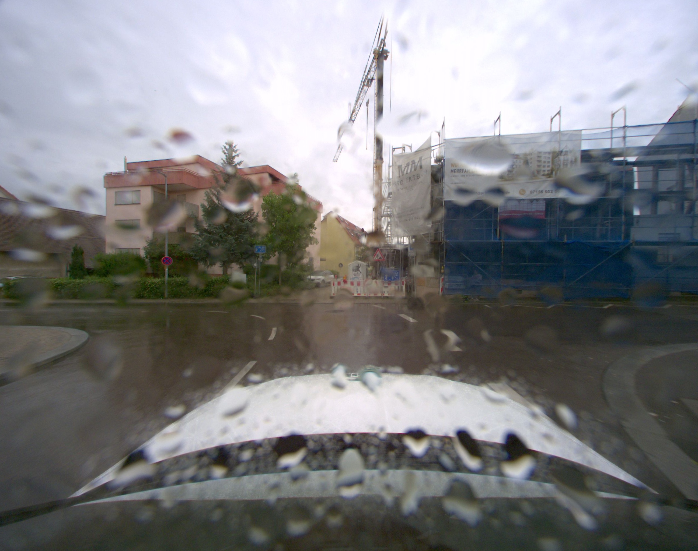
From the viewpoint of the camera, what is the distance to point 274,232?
63.3ft

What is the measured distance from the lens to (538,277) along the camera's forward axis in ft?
38.7

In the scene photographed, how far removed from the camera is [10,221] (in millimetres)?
25581

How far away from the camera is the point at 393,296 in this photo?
1583cm

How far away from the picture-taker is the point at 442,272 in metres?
12.4

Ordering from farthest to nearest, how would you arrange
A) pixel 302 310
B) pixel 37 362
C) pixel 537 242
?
1. pixel 537 242
2. pixel 302 310
3. pixel 37 362

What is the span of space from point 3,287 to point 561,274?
120ft

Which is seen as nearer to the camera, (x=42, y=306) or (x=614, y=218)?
(x=614, y=218)

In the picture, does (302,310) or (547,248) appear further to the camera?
(547,248)

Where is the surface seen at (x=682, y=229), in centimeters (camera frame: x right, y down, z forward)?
(1549, -205, 1230)

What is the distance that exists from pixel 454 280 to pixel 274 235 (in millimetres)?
12657

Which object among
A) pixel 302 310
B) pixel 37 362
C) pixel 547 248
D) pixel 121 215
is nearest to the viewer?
pixel 37 362

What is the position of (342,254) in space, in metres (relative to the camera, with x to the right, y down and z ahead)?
(-1.86, -3.09, 41.33)

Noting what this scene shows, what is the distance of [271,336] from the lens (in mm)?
6488

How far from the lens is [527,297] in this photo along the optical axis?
1325 centimetres

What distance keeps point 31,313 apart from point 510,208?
107 ft

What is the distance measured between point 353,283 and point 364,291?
42.6 inches

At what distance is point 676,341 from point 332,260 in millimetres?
37956

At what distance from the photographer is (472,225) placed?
45.9 feet

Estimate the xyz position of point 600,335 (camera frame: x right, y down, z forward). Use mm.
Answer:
(5733, 1421, 6077)

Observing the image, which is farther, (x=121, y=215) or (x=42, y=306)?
(x=121, y=215)

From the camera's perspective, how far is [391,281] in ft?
48.7

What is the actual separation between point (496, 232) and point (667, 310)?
672 centimetres
